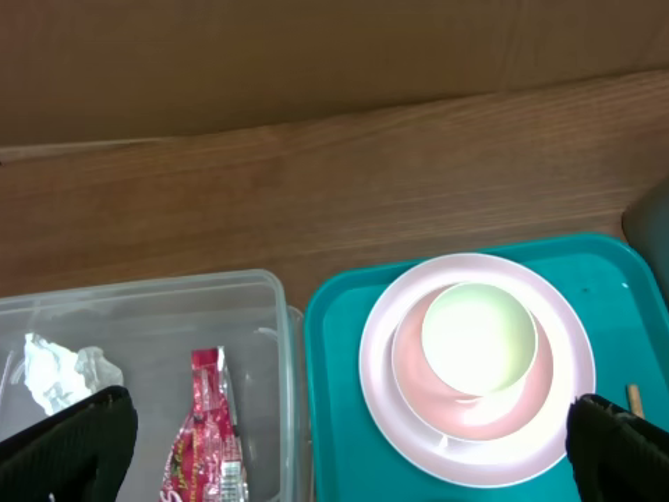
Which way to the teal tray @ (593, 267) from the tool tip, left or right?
Right
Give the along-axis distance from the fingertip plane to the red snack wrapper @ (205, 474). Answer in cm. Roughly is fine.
17 cm
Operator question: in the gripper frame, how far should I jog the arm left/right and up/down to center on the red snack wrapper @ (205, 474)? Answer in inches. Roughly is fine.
Left 5 in; down 10 in
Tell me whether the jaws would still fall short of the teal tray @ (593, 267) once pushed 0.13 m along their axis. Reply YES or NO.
YES
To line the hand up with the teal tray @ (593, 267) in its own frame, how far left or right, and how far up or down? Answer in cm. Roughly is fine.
Right 21 cm; down 12 cm
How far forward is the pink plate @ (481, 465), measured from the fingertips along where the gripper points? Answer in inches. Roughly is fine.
7 in
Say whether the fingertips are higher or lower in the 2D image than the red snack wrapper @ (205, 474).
Higher
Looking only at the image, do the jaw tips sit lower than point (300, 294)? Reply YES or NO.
YES
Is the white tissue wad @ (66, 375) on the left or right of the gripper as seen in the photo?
Left
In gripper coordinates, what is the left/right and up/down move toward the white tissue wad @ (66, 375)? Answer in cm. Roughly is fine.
Left 23 cm; down 18 cm
